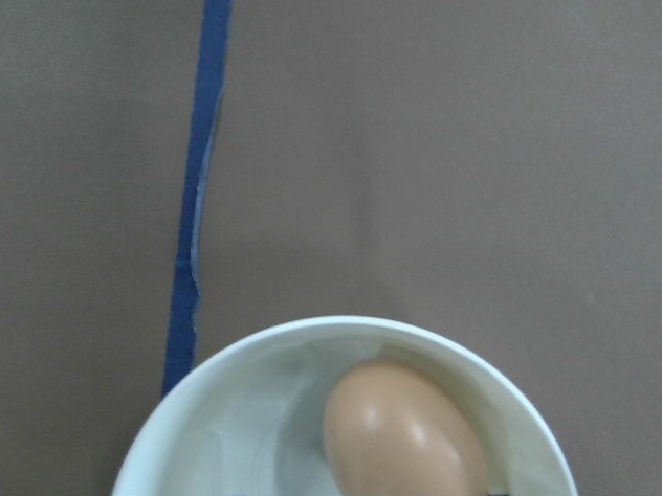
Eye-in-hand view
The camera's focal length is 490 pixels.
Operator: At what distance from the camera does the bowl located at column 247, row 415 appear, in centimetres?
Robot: 15.7
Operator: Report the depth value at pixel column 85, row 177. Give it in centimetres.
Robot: 17.0
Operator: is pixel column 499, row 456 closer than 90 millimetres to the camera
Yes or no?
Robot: no
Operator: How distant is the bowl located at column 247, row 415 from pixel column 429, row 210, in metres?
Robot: 0.093
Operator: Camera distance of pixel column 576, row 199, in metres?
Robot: 0.173
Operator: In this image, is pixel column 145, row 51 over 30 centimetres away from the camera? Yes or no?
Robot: no
